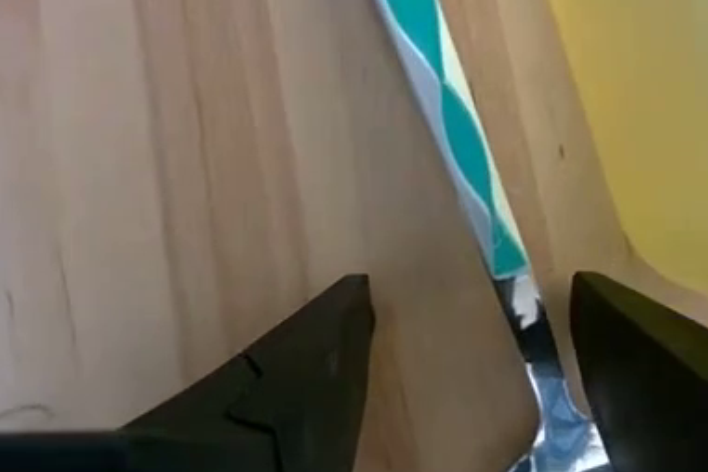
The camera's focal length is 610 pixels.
<question>Would the tool's pointing direction hit within 20 millimetres of the teal-and-white striped stick near (432, 78)?</question>
<answer>nope</answer>
<question>fingertips to the teal-and-white striped stick near (432, 78), forward component along the gripper's pointing direction only? (Unit: millimetres)</question>
<answer>15 millimetres</answer>
